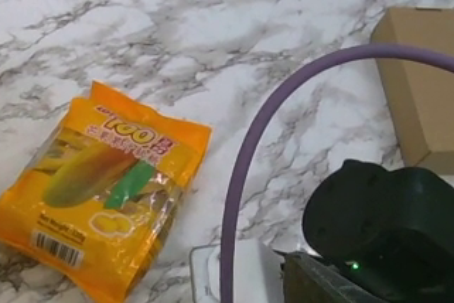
Find the true width of the orange snack packet seen at (89, 210). No need to be exact.

129 mm

How do the brown box seen at (451, 122) and the orange snack packet seen at (89, 210) compare, which is closer to the camera?

the orange snack packet

